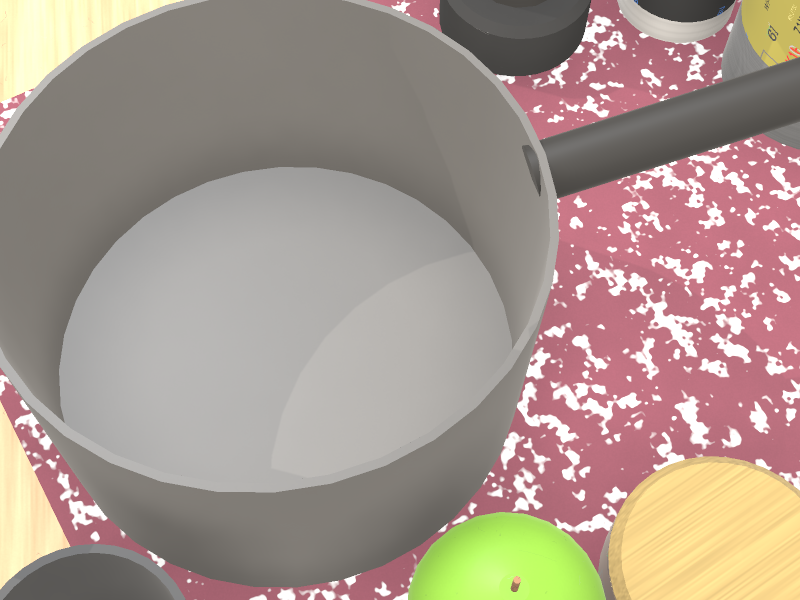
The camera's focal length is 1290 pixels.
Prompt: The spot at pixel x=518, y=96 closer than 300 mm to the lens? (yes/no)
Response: no

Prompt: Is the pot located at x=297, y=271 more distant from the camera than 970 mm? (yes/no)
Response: no

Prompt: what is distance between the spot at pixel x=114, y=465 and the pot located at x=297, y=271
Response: 176 mm

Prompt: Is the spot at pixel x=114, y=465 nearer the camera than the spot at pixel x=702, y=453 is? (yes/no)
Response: yes

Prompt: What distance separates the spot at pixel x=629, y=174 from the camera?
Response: 457 mm

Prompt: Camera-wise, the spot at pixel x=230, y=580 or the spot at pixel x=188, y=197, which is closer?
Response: the spot at pixel x=230, y=580

